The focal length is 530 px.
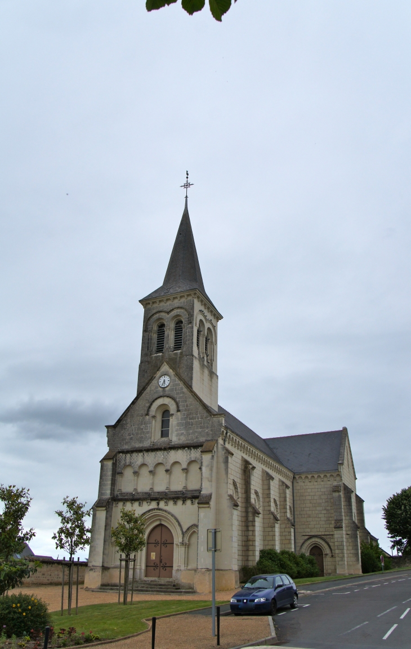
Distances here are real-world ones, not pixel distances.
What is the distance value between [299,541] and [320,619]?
1207 inches

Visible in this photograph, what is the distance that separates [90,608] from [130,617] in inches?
165

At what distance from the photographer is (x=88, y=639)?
13.3m

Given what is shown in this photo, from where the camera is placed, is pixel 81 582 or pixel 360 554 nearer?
pixel 81 582

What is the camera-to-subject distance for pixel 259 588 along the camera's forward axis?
61.5 ft

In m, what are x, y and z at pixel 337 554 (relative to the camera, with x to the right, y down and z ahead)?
(10.64, 18.50, 42.62)

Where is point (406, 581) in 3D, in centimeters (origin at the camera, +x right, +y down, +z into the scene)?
(1211, 1546, 3181)

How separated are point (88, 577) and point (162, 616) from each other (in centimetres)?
1429

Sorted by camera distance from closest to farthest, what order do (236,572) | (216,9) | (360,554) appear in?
(216,9) → (236,572) → (360,554)

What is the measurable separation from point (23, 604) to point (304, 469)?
122 feet

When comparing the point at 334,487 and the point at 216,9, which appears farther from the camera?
the point at 334,487

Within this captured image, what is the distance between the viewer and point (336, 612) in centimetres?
1780

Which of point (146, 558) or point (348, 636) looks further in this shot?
point (146, 558)

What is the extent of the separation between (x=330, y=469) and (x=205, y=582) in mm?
22466

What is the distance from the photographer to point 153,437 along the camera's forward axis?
32.5m

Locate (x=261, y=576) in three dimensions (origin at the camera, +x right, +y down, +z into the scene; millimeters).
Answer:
(2086, 9382, 19688)

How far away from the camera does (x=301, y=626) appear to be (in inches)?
599

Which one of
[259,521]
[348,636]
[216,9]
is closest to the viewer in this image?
[216,9]

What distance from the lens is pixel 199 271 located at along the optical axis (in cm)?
4025

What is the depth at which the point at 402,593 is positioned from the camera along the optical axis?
78.6ft

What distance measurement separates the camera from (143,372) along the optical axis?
117 ft

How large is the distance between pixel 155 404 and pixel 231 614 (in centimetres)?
1615

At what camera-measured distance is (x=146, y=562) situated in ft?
98.8
